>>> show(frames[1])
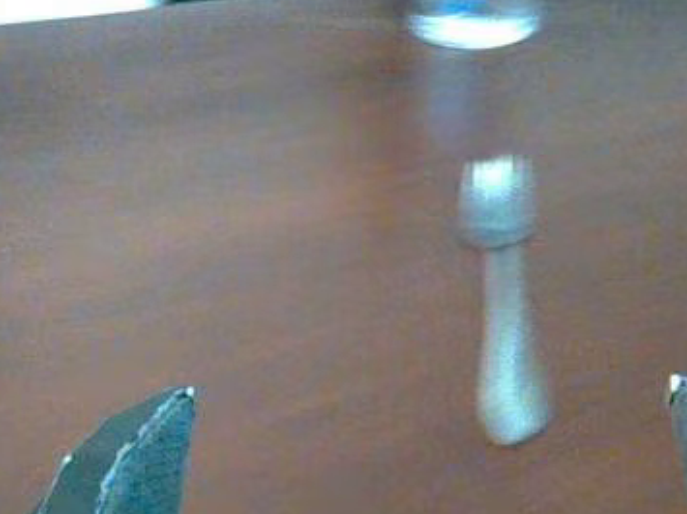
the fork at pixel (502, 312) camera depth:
33.2 cm
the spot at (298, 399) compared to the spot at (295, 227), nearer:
The spot at (298, 399)
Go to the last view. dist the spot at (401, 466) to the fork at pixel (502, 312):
9.4 cm
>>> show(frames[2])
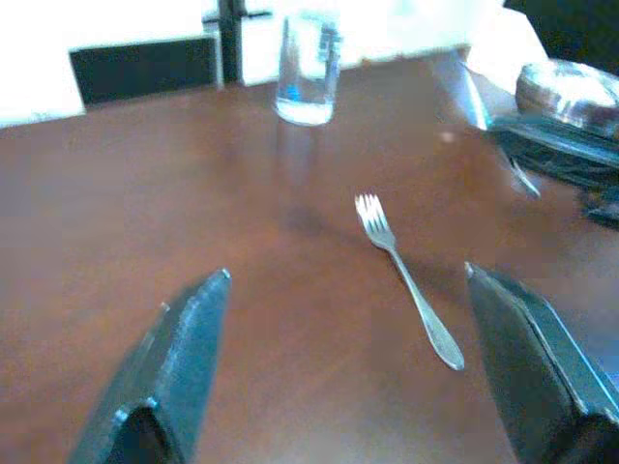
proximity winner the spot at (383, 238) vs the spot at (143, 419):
The spot at (143, 419)
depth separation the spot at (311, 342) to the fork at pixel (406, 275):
5.3 cm
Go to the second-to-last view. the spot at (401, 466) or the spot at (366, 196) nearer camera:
The spot at (401, 466)
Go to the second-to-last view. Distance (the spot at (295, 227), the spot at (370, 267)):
5.0 cm
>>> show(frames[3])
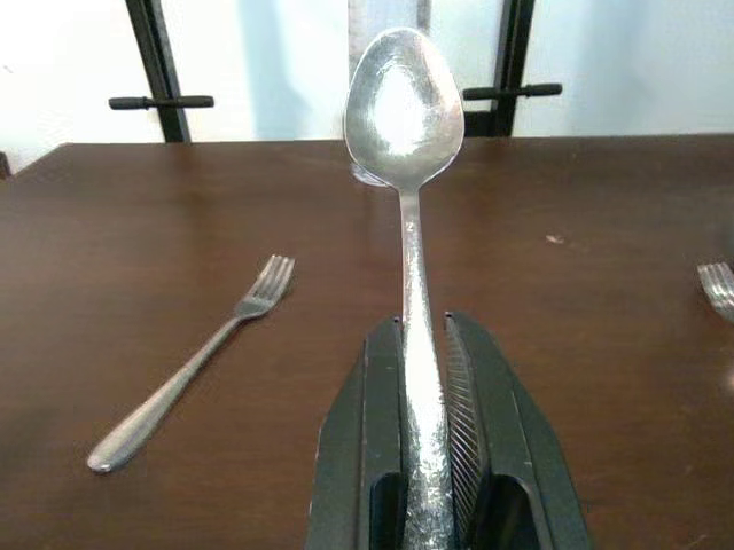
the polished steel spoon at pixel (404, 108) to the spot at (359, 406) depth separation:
7.3 cm
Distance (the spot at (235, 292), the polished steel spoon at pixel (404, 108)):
19.9 cm
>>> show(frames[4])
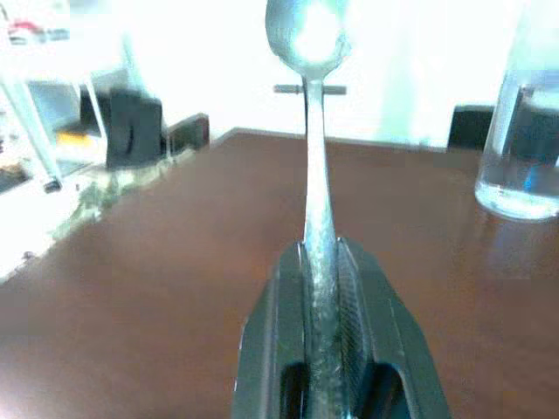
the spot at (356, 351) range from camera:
6.9 cm
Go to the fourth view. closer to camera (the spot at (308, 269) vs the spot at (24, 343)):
The spot at (308, 269)
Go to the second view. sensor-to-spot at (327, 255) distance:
32.4 cm
